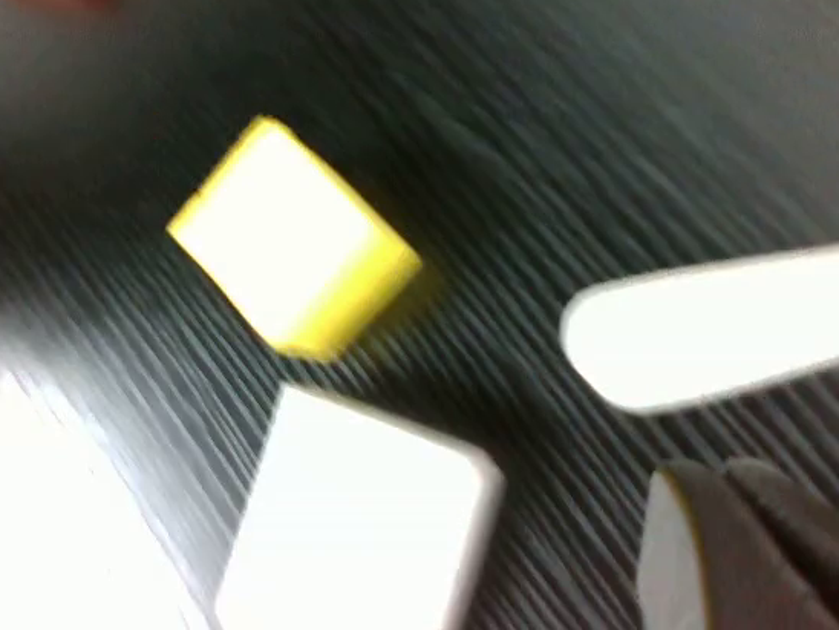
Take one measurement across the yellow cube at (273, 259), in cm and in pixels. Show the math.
Physical size ≈ 3.7 cm
Edges: (232, 301), (348, 185)
Size in the image = sqrt((348 - 232)^2 + (301 - 185)^2) = 164 px
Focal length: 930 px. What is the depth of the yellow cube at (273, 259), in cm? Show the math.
Distance from the camera = focal length * physical size / size in the image = 930 * 3.7 / 164 = 21.0 cm
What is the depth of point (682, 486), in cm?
10.7
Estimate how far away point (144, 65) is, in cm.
26.5
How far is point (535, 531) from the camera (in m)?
0.206
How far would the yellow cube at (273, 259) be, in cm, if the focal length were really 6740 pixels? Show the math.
Distance from the camera = focal length * physical size / size in the image = 6740 * 3.7 / 164 = 152.1 cm
